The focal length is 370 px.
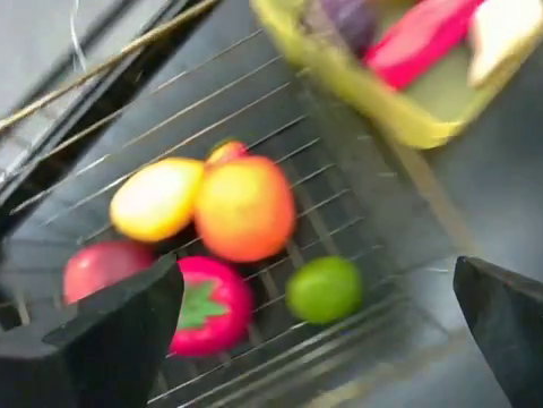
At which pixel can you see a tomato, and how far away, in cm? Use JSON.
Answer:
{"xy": [210, 317], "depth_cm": 23.9}

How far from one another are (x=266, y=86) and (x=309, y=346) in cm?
22.4

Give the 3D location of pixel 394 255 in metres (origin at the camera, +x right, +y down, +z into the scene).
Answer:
(0.095, 0.040, 0.278)

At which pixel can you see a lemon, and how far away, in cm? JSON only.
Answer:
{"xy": [155, 198], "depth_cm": 27.2}

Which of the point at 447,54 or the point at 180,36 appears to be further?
the point at 180,36

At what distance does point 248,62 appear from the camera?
1.127 feet

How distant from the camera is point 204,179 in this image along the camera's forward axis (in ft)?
0.88

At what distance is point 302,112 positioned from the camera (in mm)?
320

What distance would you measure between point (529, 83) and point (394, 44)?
11.5 centimetres

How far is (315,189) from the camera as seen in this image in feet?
0.99

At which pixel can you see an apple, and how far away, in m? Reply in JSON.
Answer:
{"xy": [104, 270], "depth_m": 0.256}

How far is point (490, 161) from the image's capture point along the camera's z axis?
0.905 ft

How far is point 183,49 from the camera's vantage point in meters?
0.36

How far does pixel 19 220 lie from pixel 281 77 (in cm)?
28.5

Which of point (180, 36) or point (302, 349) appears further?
point (180, 36)

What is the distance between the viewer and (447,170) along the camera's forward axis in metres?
0.28

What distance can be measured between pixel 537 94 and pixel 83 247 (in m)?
0.41

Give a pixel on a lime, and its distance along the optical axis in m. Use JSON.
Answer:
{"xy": [326, 291], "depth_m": 0.244}

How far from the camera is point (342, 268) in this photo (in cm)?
25.1

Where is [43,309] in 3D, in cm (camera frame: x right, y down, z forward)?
(-20.6, 9.6, 33.7)
